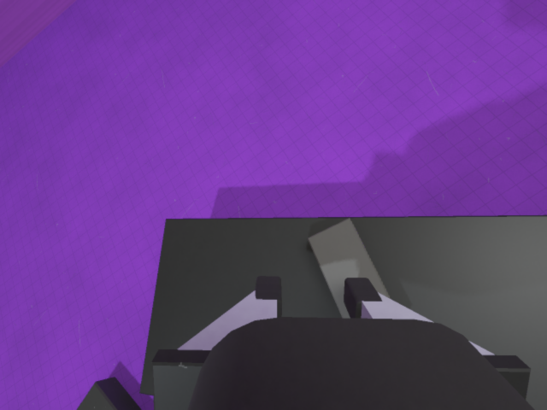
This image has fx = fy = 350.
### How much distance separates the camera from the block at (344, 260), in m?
Roughly 0.159 meters from the viewpoint.

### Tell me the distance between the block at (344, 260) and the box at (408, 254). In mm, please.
Roughly 31 millimeters.

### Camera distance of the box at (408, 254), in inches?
6.4 inches, roughly.

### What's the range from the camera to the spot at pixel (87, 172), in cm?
Somewhere near 31.7 centimeters.

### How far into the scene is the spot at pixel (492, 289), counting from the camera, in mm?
The spot at pixel (492, 289) sits about 147 millimeters away.

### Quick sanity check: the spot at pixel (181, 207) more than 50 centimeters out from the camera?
No

